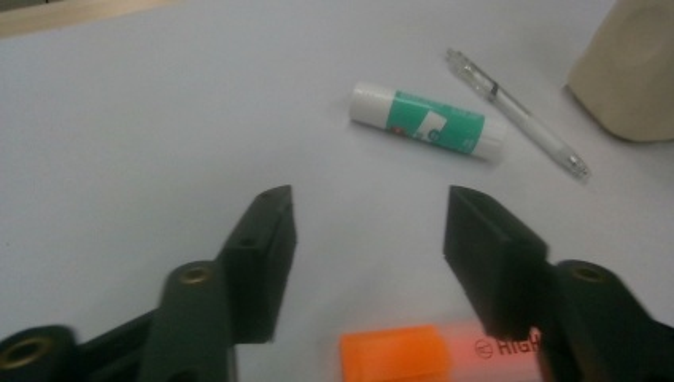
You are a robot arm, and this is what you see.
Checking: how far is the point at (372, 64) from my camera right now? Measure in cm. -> Close to 28.0 centimetres.
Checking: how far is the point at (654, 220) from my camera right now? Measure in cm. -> Close to 20.4 centimetres.
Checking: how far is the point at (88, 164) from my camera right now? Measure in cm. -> Close to 19.8 centimetres.
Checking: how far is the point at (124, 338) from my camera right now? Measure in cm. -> Close to 6.1 centimetres.
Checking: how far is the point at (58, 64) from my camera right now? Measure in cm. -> Close to 24.9 centimetres.
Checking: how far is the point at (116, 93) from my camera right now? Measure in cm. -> Close to 23.6 centimetres.
